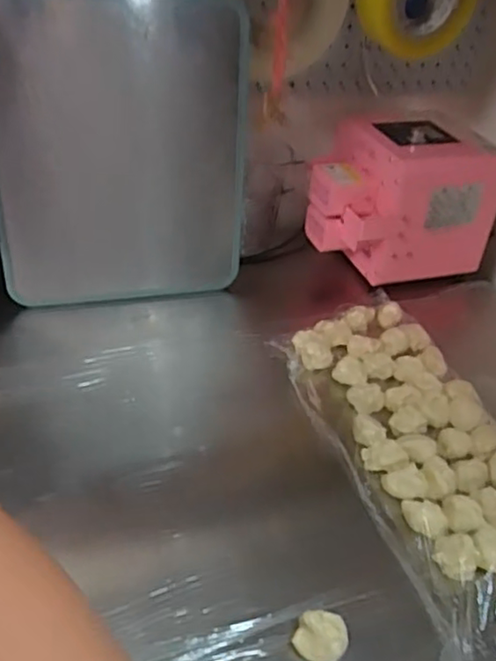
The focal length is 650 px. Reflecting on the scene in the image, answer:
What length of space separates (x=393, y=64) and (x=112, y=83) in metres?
0.42

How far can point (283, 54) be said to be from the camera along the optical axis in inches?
28.79

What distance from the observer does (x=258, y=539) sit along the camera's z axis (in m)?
1.10

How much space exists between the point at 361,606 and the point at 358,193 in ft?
1.66

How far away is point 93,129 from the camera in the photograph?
0.75 metres

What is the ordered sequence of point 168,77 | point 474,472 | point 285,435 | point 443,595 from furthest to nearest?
1. point 285,435
2. point 168,77
3. point 474,472
4. point 443,595

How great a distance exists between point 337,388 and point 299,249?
309 millimetres

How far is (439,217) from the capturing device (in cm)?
84.6

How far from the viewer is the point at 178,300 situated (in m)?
0.87

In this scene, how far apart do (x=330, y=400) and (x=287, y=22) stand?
41.1 centimetres

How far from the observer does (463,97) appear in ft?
3.17

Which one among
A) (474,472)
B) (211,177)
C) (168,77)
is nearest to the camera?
(474,472)

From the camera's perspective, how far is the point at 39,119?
74.0 centimetres

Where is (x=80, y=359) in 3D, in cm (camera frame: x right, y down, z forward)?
(-18.8, 3.2, 73.8)

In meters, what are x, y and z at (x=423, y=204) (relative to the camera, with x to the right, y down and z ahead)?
(0.222, -0.160, 0.828)

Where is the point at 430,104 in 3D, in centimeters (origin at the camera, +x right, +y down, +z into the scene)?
(26.9, -33.4, 96.7)

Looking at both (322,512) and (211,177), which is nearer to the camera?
(211,177)

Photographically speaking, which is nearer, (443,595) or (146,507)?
(443,595)

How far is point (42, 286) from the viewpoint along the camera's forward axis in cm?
82.5

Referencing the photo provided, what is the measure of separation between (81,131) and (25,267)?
0.624ft

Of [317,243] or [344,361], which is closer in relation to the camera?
[344,361]

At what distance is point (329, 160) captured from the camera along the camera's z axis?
0.88 m

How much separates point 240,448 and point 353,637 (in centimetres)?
59.0
